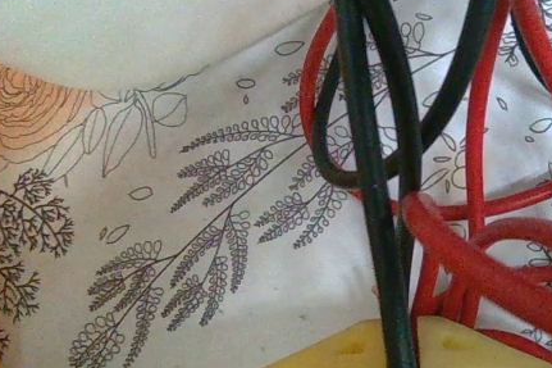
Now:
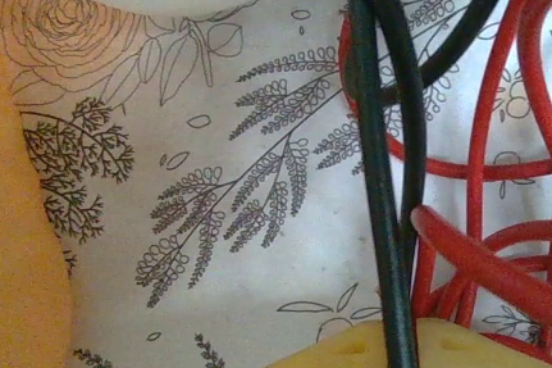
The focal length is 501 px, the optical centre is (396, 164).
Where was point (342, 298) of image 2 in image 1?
out of view
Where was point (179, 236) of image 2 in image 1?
[116, 314]
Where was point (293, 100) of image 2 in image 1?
[236, 171]
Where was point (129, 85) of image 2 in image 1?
[73, 156]
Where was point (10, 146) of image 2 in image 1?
out of view
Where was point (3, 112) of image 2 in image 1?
out of view
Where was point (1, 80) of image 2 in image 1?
out of view
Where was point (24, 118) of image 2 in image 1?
out of view
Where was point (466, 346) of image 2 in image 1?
on the gripper
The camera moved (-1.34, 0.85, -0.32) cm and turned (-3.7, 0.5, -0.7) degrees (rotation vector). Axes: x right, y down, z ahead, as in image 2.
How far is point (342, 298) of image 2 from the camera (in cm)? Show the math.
In image 1: out of view, so can't triangulate
Estimated depth ≈ 10.7 cm
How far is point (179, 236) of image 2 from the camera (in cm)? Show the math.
In image 1: (116, 314)
Lens distortion: small
Corrected for the turn = (116, 314) rotated by (3.7, -0.5, 0.7) degrees = (113, 277)
Parallax in x = 113 - 179 = -66 px
Pixels from centre = 113 - 396 = -283 px
Depth = (focal length × move right - pixels from centre × move ahead) / parallax = (501 × (-1.34) - (-283) × (-0.32)) / (-66) = (-671.34 - 90.56) / (-66) = -761.9 / (-66) = 11.5 cm
